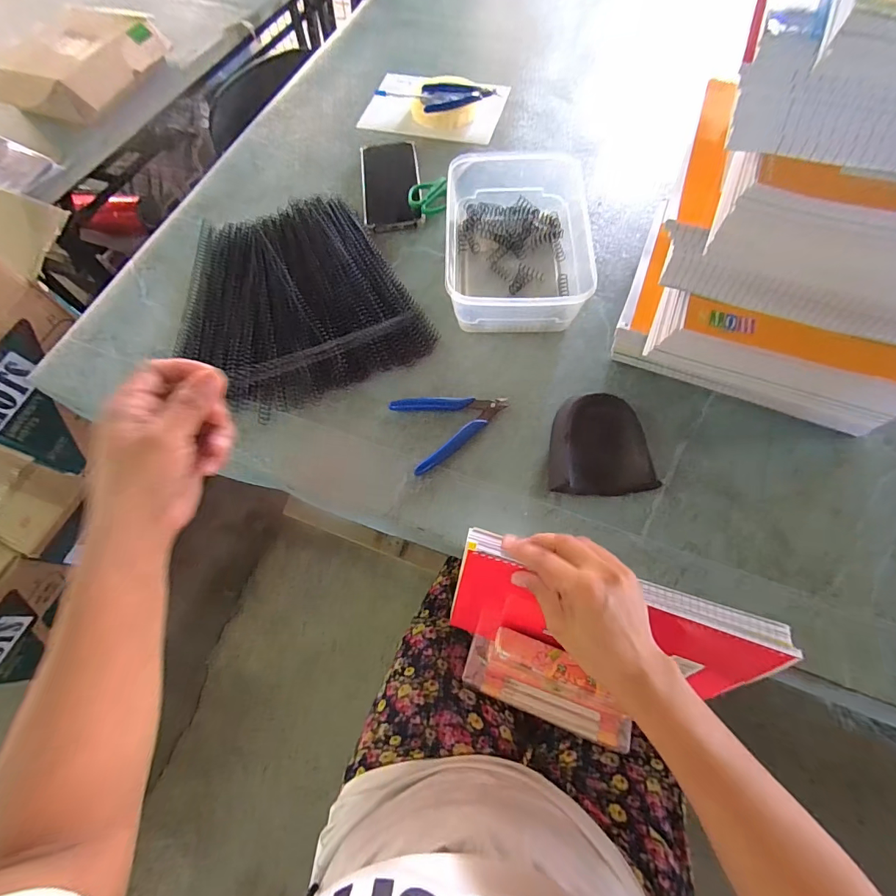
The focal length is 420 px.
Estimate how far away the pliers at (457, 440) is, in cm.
43.8
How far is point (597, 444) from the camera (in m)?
0.389
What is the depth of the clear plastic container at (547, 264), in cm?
49.5
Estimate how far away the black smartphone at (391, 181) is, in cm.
58.5
